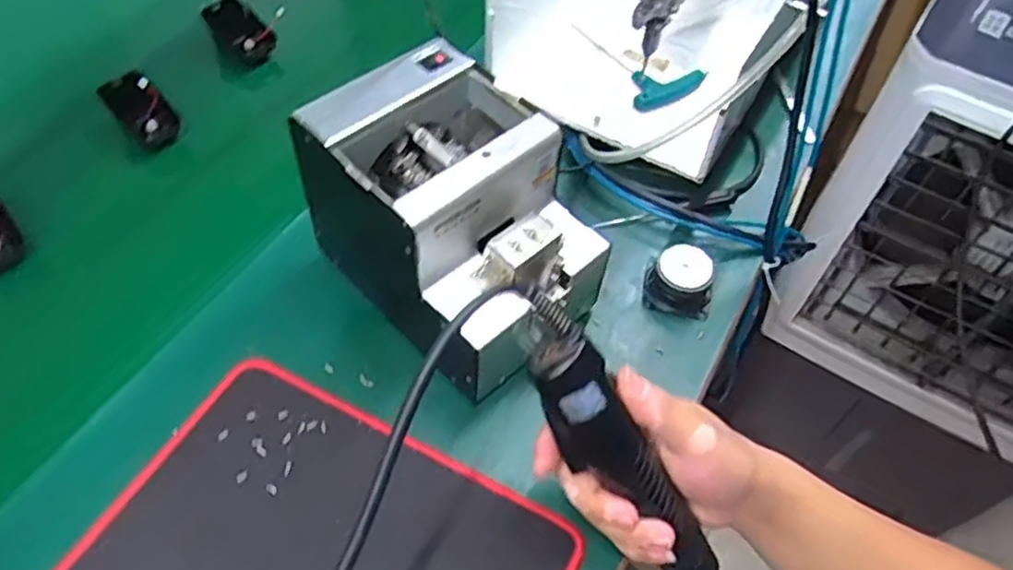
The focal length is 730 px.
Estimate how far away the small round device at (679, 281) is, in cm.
56.7
